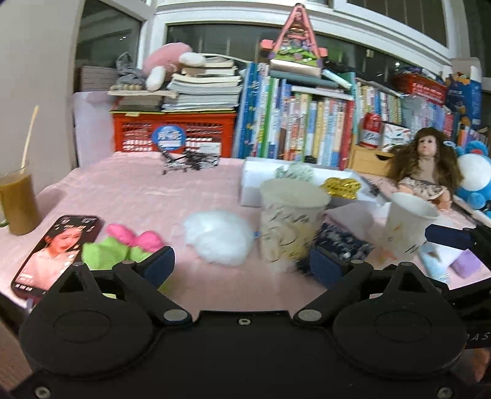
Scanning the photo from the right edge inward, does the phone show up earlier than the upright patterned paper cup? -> no
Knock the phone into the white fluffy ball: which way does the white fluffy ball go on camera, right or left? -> right
